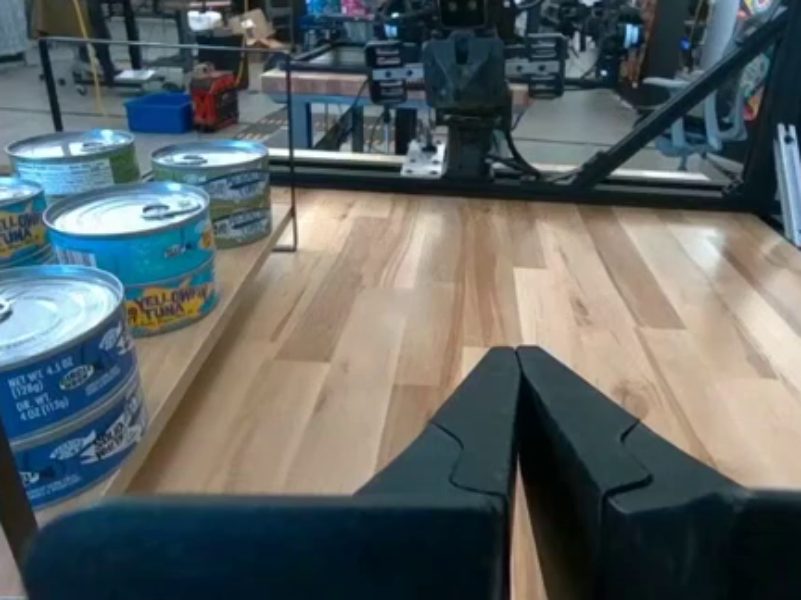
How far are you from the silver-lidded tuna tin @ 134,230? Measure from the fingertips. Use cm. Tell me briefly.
Looks like 27.6cm.
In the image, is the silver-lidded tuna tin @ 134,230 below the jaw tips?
No.
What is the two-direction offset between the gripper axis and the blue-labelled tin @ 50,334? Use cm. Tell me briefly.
It's 16.3cm left and 4.0cm down.
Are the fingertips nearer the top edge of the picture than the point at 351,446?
Yes.
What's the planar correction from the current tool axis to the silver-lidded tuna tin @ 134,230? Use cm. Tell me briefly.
You'd move 18.4cm left and 3.0cm down.
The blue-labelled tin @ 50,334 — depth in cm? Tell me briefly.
About 21.9cm.
